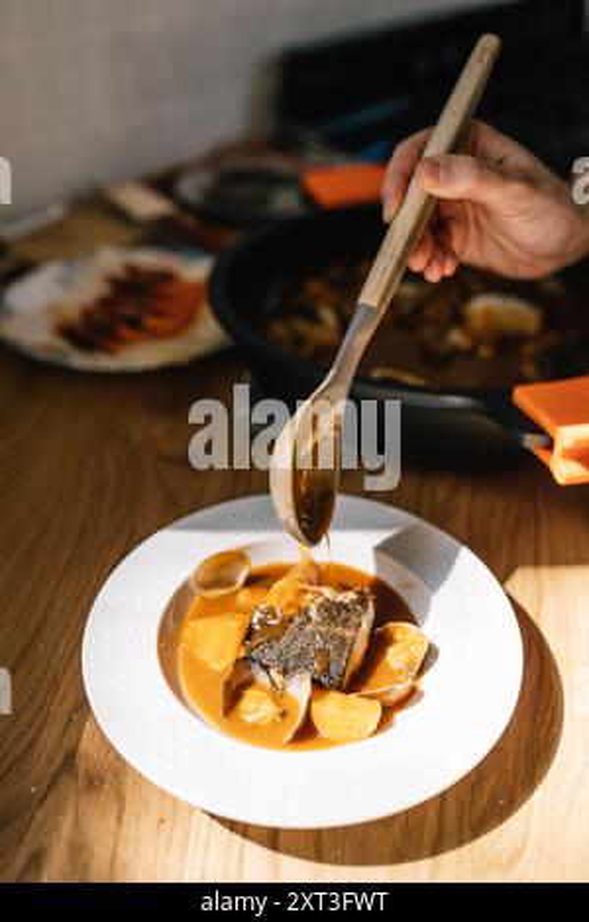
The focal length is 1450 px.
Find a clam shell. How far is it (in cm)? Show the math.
Location: (395, 664)
Opposite edges: (379, 699), (413, 624)
Span in the image = √((413 - 379)² + (699 - 624)²) = 82 px
True span ≈ 4.6 cm
Distance = focal length × true span / span in the image = 1450 × 4.6 / 82 = 81.3 cm
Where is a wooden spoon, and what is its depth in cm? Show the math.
Location: (328, 401)
Opposite edges: (285, 530), (485, 36)
Span in the image = √((485 - 285)² + (530 - 36)²) = 533 px
True span ≈ 31.7 cm
Distance = focal length × true span / span in the image = 1450 × 31.7 / 533 = 86.2 cm
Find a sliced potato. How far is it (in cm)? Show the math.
Location: (344, 715)
Opposite edges: (311, 709), (377, 722)
Span in the image = √((377 - 311)² + (722 - 709)²) = 67 px
True span ≈ 3.7 cm
Distance = focal length × true span / span in the image = 1450 × 3.7 / 67 = 80.1 cm
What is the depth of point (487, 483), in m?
1.011
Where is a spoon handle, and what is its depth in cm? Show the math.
Location: (415, 193)
Opposite edges: (370, 307), (491, 36)
Span in the image = √((491 - 370)² + (307 - 36)²) = 297 px
True span ≈ 18.6 cm
Distance = focal length × true span / span in the image = 1450 × 18.6 / 297 = 90.8 cm
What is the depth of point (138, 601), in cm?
84.3
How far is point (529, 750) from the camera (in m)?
0.813
